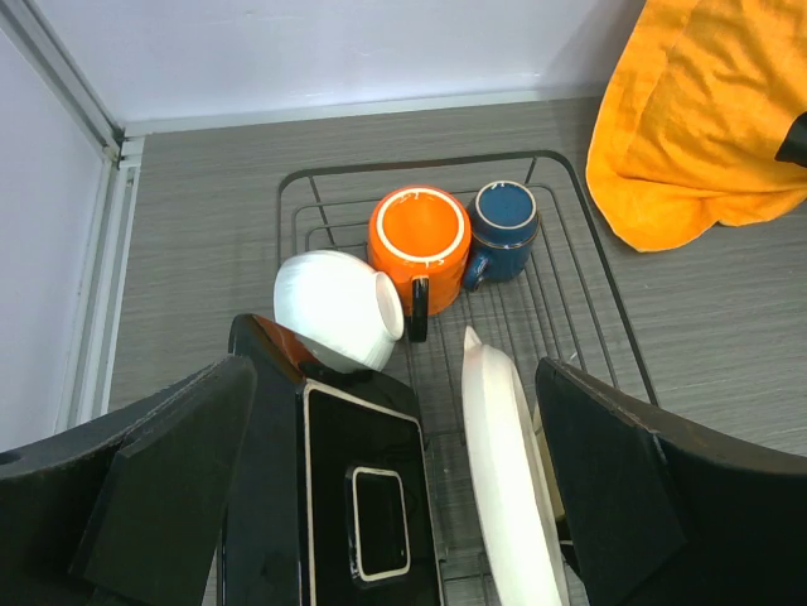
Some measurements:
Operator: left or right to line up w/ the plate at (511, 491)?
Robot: right
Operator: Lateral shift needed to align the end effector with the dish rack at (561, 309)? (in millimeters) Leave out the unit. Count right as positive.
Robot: 158
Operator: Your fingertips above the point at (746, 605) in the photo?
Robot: yes
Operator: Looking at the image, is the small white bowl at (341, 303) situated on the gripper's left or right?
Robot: left
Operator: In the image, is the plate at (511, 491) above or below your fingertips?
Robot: below
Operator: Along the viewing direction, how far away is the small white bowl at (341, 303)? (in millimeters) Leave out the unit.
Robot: 349
